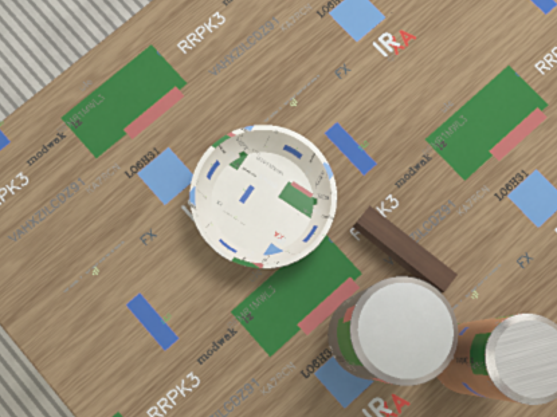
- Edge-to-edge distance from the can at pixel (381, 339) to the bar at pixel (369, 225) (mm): 25
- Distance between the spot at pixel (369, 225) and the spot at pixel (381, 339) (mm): 134
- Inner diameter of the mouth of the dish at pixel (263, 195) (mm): 104
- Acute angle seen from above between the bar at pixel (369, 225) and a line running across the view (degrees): 39
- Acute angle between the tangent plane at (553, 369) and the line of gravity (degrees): 90
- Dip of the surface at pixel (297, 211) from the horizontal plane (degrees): 0
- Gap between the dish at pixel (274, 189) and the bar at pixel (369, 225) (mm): 19
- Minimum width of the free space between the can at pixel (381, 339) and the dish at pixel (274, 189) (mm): 44
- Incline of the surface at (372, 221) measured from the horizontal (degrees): 1
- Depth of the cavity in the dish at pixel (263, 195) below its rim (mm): 23
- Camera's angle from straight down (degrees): 12
